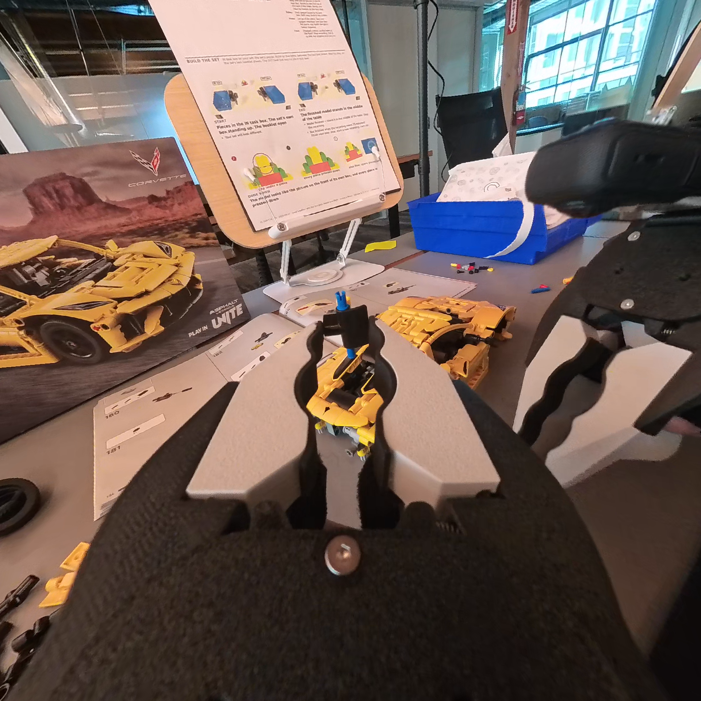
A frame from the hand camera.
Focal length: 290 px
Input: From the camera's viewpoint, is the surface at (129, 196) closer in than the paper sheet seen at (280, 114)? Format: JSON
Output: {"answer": true}
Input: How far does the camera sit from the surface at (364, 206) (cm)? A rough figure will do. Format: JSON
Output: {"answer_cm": 49}
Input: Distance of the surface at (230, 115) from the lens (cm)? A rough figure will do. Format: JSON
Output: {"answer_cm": 41}
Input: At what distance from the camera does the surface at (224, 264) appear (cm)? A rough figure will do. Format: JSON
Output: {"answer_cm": 45}
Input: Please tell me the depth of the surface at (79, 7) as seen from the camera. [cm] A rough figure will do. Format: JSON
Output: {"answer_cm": 280}
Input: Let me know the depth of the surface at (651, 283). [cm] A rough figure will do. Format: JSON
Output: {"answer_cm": 15}
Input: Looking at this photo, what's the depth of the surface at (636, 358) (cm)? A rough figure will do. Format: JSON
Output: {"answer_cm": 15}
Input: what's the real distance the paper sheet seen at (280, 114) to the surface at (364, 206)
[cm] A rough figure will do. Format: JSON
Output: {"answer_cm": 18}
